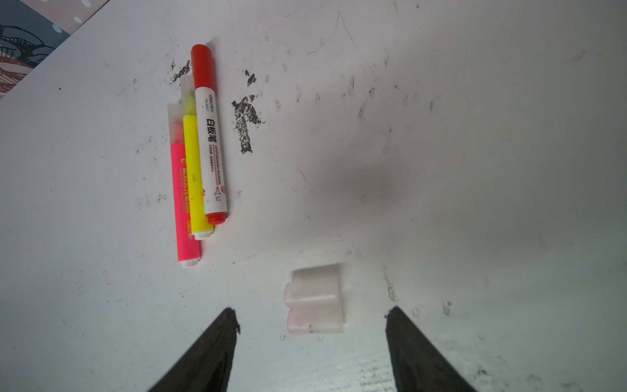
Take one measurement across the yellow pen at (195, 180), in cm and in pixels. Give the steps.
Actual size ≈ 14.1 cm
Edges: (181, 78), (204, 238)
Size in pixels = √((204 - 181)² + (238 - 78)²) = 162 px
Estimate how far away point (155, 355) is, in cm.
19.0
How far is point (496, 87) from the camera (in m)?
0.133
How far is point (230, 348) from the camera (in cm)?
8.7
